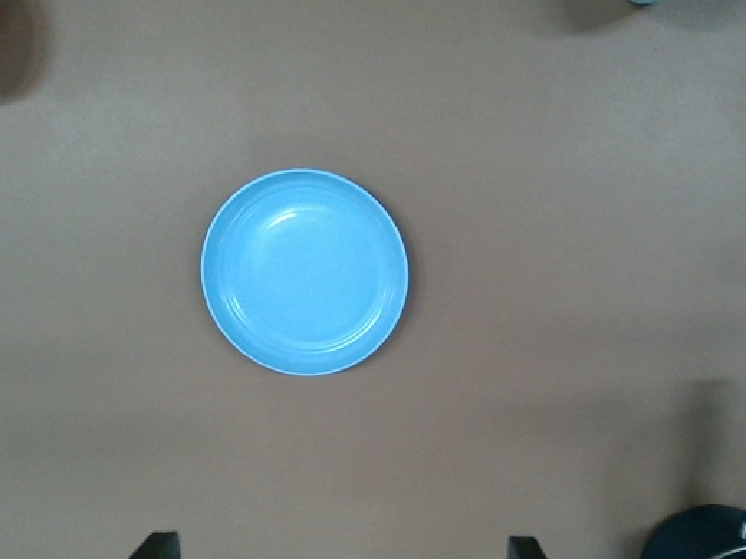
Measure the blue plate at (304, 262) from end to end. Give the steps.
Real size ≈ 20.0 cm
Opposite edges: (201, 272), (407, 272)
Apparent size = 407 - 201 = 206 px
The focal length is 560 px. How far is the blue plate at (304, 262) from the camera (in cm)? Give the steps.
Distance from the camera = focal length × real size / apparent size = 560 × 20.0 / 206 = 54.4 cm
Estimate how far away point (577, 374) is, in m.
0.584
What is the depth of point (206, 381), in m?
0.588
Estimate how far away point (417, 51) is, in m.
0.506
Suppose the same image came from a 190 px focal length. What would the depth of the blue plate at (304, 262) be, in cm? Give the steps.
Distance from the camera = focal length × real size / apparent size = 190 × 20.0 / 206 = 18.4 cm
